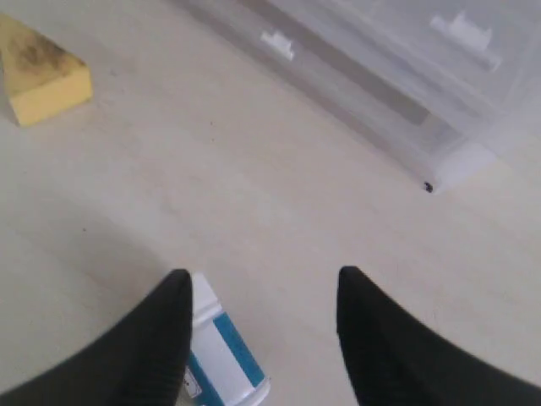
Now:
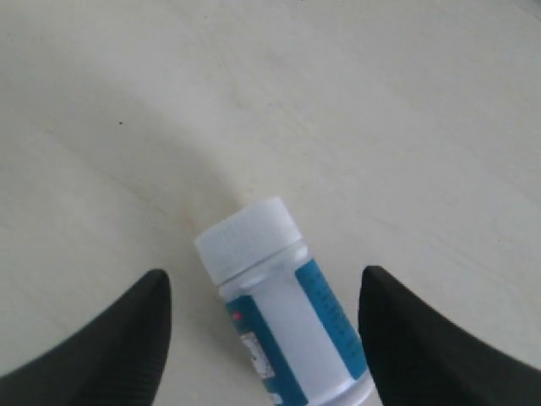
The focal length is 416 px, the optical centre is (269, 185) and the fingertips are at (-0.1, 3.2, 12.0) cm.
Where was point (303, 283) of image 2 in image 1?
[219, 328]
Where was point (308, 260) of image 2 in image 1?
[222, 313]
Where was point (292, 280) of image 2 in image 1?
[211, 326]
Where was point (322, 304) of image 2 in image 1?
[232, 340]
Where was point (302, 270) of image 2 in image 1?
[218, 319]
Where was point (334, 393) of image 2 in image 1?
[240, 398]
